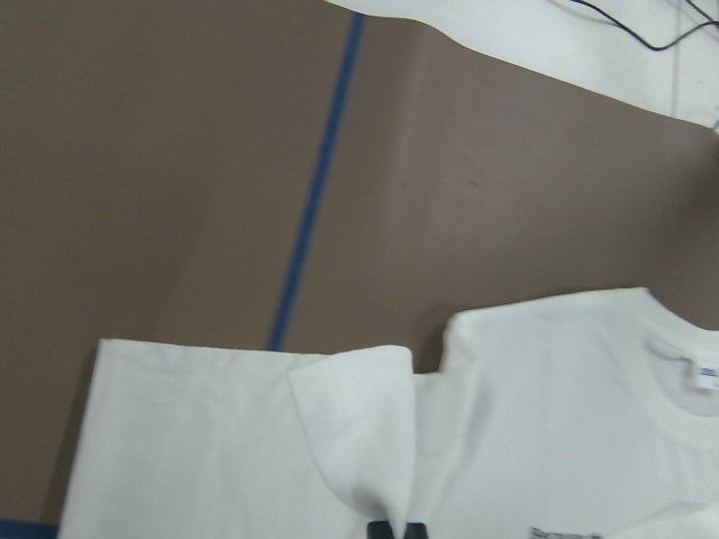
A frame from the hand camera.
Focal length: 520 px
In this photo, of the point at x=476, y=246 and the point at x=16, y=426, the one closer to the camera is the point at x=16, y=426.
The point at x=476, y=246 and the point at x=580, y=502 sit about 0.207 meters from each other.
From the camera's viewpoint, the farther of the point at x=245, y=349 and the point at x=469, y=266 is the point at x=469, y=266.
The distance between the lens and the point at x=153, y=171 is 0.347 meters.
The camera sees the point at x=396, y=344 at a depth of 0.375 meters.
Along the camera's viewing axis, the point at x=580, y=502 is 0.390 meters out.
